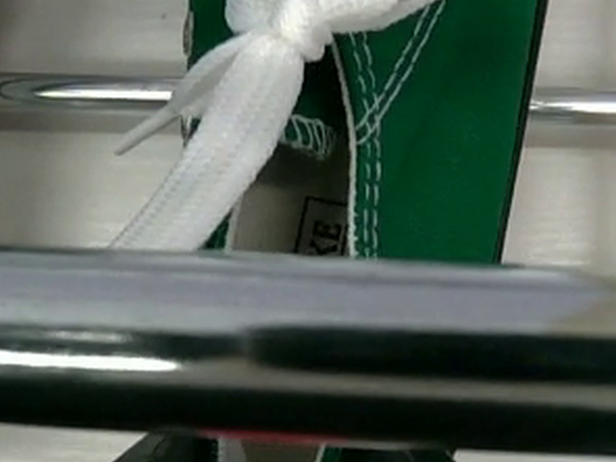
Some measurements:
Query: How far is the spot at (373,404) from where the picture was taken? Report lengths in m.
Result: 0.084 meters
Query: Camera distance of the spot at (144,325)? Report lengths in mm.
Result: 85 millimeters
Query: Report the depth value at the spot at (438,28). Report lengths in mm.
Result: 153 millimeters
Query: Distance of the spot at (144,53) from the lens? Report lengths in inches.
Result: 9.5 inches
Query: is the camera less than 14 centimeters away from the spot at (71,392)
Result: yes
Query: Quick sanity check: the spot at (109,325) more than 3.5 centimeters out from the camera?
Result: yes
